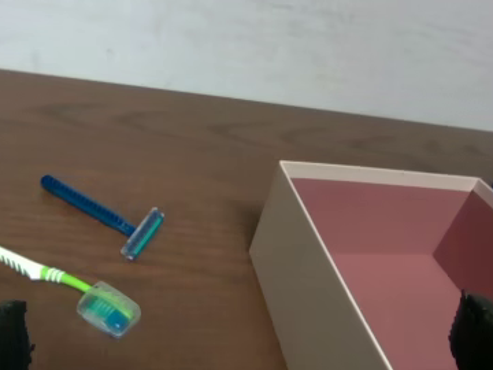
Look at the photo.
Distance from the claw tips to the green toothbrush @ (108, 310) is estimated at twenty-two centimetres.
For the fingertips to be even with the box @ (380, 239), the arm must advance twenty-seven centimetres.
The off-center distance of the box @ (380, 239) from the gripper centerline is fourteen centimetres to the right.
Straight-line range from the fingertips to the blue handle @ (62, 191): thirty-two centimetres.
